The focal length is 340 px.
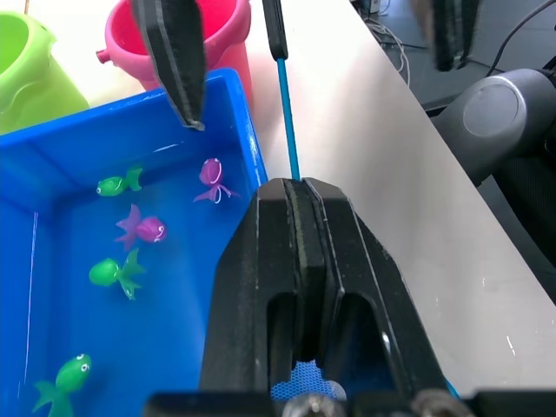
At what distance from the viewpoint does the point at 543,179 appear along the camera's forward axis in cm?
35.9

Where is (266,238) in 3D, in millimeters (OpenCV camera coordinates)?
(-2, 6, 64)

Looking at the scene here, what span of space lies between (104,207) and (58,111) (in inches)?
3.42

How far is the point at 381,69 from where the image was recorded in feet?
1.139

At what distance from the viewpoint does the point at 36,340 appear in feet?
0.706

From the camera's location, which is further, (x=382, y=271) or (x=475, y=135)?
(x=475, y=135)

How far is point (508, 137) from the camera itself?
357 mm

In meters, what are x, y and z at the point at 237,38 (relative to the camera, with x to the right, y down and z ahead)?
(-0.030, -0.124, 0.251)

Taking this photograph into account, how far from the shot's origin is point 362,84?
34.2cm

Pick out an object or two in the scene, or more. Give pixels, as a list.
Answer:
- thin handle [281,62]

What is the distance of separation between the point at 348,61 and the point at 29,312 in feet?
1.181

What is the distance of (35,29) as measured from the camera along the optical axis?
25.6 cm

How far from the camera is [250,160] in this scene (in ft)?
0.665

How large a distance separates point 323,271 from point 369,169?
0.249m

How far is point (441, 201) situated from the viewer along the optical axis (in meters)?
0.277

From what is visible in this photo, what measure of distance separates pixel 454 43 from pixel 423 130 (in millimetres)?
233

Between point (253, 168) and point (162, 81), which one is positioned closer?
point (162, 81)

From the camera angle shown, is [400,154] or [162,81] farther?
[400,154]
